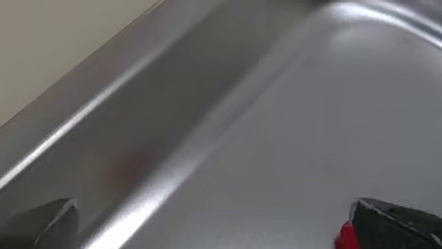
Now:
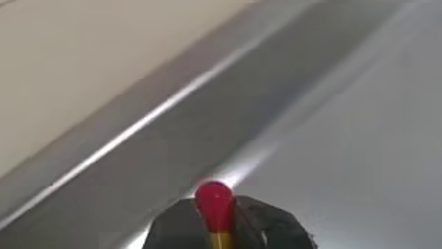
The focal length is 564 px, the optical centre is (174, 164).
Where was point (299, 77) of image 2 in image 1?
[126, 167]
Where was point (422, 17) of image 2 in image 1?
[273, 74]
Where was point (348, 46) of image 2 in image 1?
[185, 119]
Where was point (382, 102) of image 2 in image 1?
[227, 187]
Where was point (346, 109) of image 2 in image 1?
[184, 201]
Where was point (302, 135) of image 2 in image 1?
[129, 242]
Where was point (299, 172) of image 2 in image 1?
out of view
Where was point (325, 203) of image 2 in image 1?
out of view
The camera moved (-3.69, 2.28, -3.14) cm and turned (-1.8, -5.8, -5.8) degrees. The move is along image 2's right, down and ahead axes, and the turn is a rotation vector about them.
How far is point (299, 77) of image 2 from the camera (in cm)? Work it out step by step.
Match in image 1: (126, 167)
Lens distortion: small
With the camera's turn undone = (126, 167) rotated by (1.8, 5.8, 5.8) degrees = (184, 147)
Parallax in x = 184 − 299 = -115 px
Pixels from centre = 184 − 174 = 10 px
Depth = (focal length × move right − pixels from centre × move ahead) / parallax = (564 × (-3.69) − 10 × (-3.14)) / (-115) = (-2081.16 − (-31.4)) / (-115) = -2049.76 / (-115) = 17.8 cm
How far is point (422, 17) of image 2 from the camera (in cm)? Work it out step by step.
Match in image 1: (273, 74)
Lens distortion: small
With the camera's turn undone = (273, 74) rotated by (1.8, 5.8, 5.8) degrees = (344, 67)
Parallax in x = 344 − 422 = -78 px
Pixels from centre = 344 − 174 = 170 px
Depth = (focal length × move right − pixels from centre × move ahead) / parallax = (564 × (-3.69) − 170 × (-3.14)) / (-78) = (-2081.16 − (-533.8)) / (-78) = -1547.36 / (-78) = 19.8 cm
